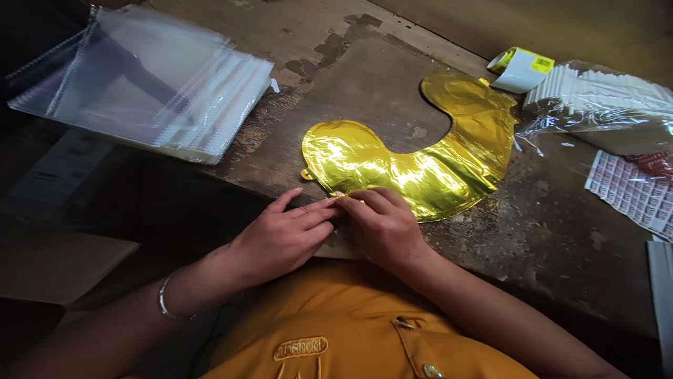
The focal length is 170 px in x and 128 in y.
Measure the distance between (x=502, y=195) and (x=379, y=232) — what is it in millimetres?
292

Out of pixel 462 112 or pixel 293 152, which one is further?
pixel 462 112

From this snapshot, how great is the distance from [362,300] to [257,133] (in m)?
0.313

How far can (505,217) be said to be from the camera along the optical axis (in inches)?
11.02

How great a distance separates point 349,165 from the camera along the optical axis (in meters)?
0.242

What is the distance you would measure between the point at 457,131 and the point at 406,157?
135mm

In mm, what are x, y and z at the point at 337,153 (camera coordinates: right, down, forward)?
(12, -71, 244)

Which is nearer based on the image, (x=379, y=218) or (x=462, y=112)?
(x=379, y=218)

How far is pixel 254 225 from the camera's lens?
176 mm

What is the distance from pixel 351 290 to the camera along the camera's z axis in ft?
0.676

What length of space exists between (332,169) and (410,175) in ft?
0.406

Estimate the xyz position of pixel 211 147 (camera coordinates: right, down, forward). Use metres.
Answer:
(-0.132, -0.063, 0.186)

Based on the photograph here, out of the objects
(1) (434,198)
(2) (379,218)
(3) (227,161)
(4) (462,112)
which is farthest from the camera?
(4) (462,112)

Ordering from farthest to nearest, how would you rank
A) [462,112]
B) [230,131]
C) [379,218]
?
[462,112] → [230,131] → [379,218]

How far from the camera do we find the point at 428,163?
264mm

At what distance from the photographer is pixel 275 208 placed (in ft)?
0.619

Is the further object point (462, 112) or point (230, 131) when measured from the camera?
point (462, 112)

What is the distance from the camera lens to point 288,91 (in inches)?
10.35

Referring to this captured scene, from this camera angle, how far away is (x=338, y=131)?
10.04 inches

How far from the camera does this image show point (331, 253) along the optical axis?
234 millimetres

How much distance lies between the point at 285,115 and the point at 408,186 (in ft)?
0.771

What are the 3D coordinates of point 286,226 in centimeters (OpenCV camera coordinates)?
(-4.2, 4.9, 16.6)

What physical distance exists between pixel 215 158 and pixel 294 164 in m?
0.097
